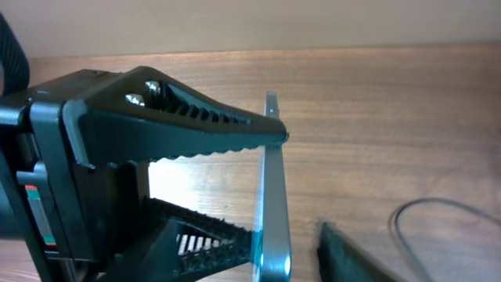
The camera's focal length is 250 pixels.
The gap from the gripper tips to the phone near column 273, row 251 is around 1.1 in.
